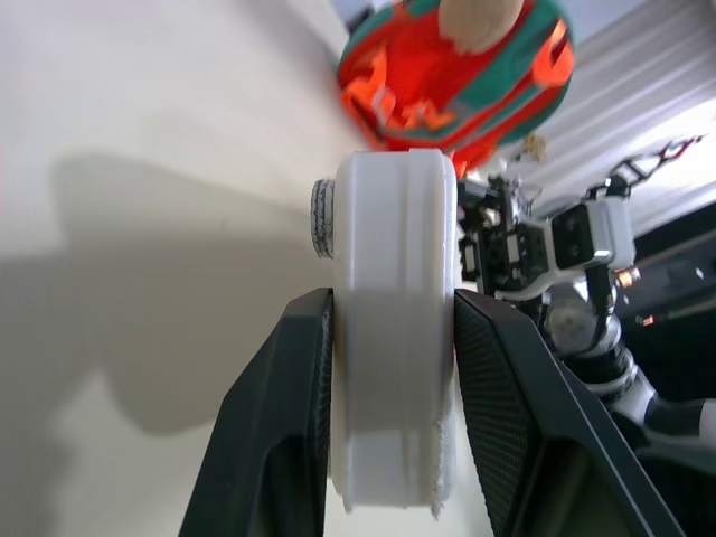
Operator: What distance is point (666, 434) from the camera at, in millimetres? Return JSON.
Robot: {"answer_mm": 407}
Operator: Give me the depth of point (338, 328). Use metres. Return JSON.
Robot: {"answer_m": 0.093}
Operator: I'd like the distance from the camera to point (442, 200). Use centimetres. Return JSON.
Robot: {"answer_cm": 9.3}
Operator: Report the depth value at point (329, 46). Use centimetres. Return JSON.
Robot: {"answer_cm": 40.1}
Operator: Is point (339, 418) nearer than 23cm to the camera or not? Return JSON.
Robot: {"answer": true}
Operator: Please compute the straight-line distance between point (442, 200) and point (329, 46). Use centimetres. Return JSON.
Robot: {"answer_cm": 36.5}
